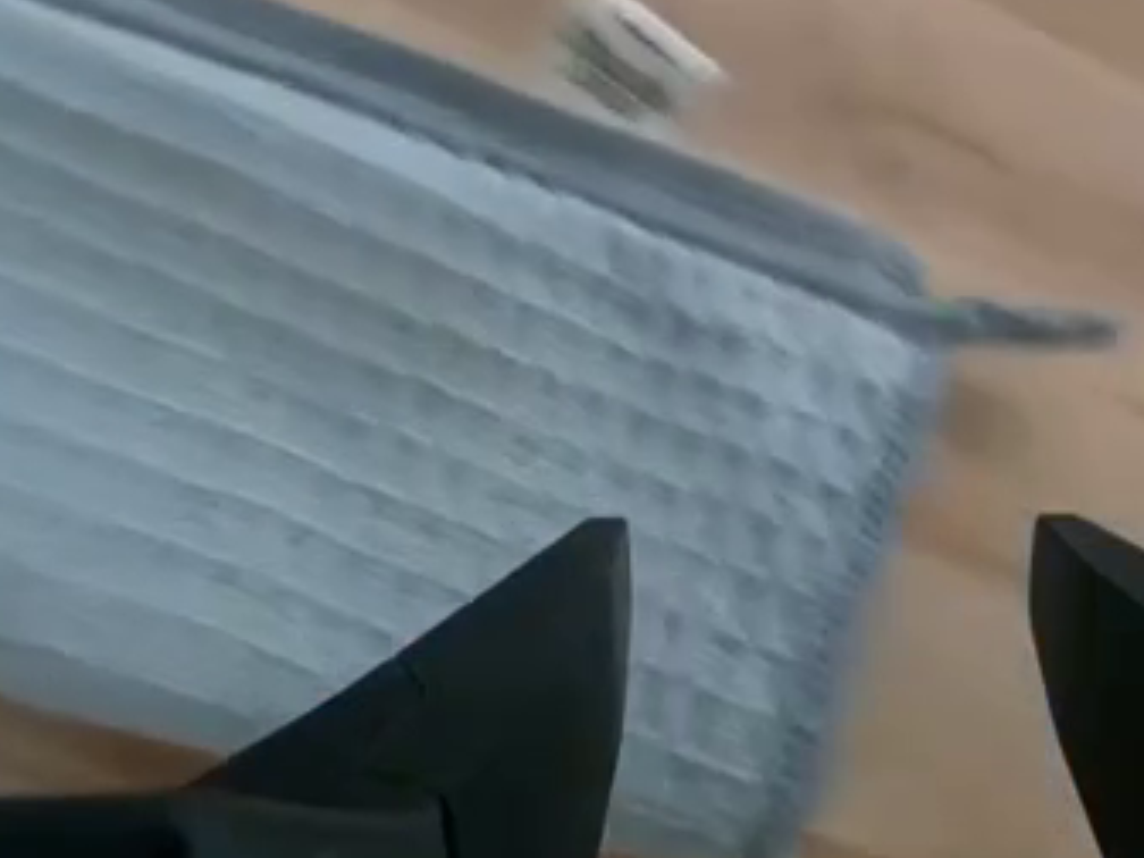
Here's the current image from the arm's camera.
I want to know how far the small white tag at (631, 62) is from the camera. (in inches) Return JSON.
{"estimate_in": 6.7}

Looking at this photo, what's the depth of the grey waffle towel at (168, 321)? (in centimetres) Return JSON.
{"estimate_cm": 15.0}

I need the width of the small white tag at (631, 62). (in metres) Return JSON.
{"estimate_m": 0.023}

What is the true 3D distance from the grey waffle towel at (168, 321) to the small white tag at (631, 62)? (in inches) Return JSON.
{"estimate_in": 3.0}

